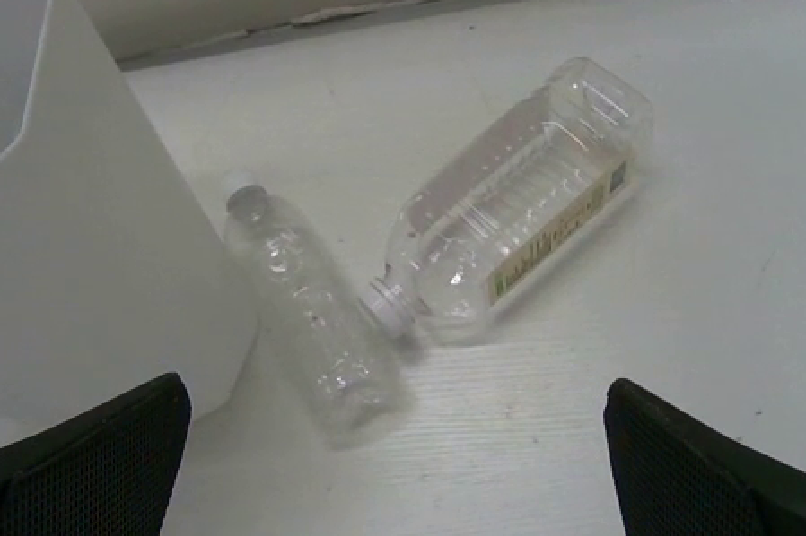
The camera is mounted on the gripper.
Which way is the white faceted bin seen at x=67, y=278 from the gripper, left or right? -> Left.
Determine how far the end effector tips are from the larger white-capped bottle seen at x=498, y=212. -> 322 mm.
what is distance of the white faceted bin seen at x=67, y=278 to the camera -> 306 mm.
